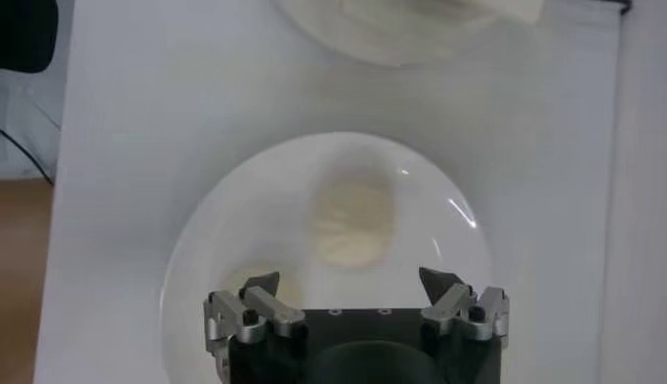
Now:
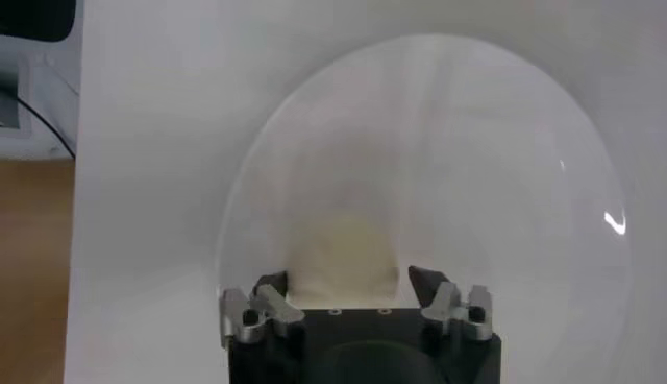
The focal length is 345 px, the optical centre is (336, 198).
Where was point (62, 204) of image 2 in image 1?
[32, 221]
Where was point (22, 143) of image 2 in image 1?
out of view
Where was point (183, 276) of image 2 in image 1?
[135, 315]
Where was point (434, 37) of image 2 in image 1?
[337, 136]
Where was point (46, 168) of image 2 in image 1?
[18, 187]
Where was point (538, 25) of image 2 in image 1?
[431, 118]
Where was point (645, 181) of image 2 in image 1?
[517, 239]
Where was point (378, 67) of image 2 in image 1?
[294, 158]
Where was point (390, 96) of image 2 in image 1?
[304, 178]
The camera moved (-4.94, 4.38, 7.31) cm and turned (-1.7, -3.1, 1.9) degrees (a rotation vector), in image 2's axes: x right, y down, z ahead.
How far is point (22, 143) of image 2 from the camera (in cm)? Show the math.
In image 1: out of view, so can't triangulate
Depth by eye ≈ 69.2 cm
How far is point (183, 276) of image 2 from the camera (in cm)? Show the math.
In image 1: (135, 315)
Lens distortion: small
Corrected for the turn = (135, 315) rotated by (1.7, 3.1, -1.9) degrees = (165, 307)
Disparity in y = 307 - 276 = 31 px
Pixels from centre = 307 - 198 = 109 px
Depth = (focal length * move down - pixels from centre * move ahead) / disparity = (345 * 4.38 - 109 * 7.31) / 31 = (1511.1 - 796.79) / 31 = 714.31 / 31 = 23.0 cm
